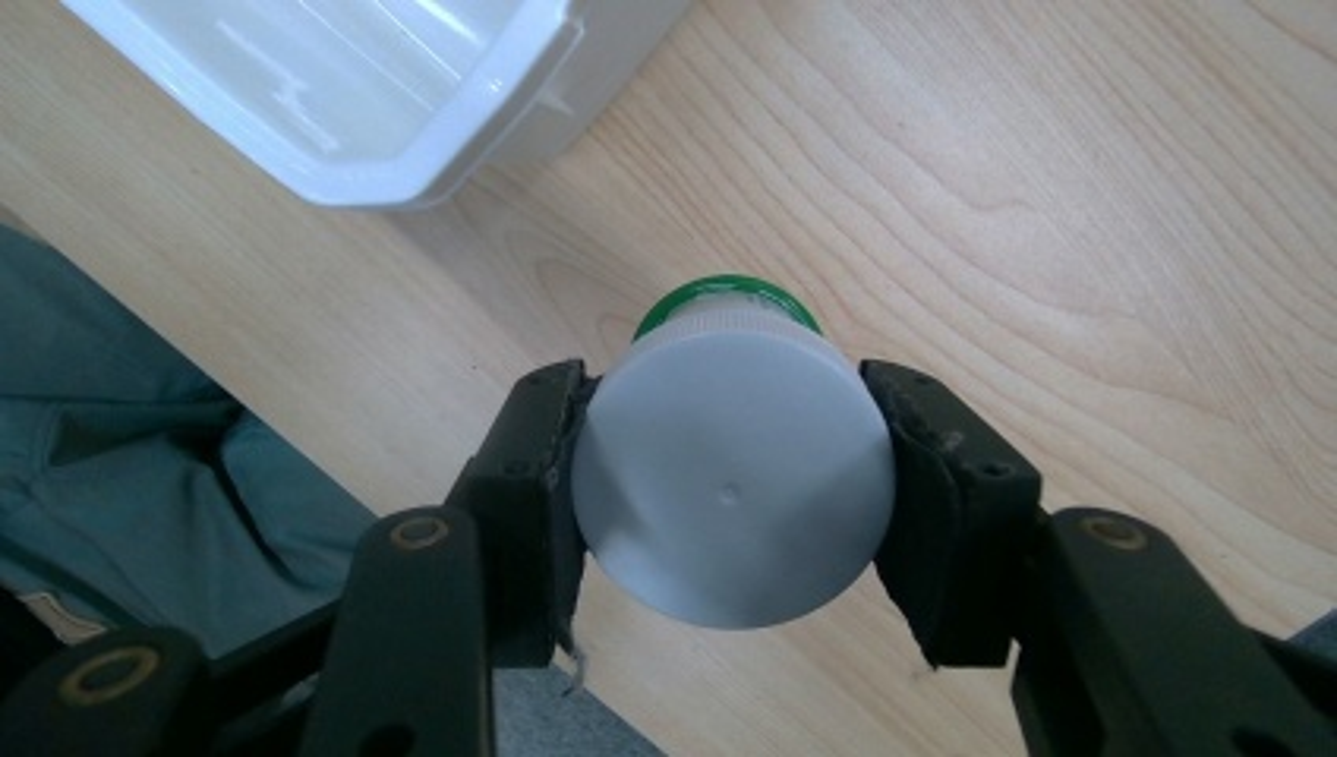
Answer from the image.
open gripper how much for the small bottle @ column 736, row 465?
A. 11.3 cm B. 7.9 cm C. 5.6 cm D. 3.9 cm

D

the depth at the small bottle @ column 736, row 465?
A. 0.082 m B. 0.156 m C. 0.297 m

A

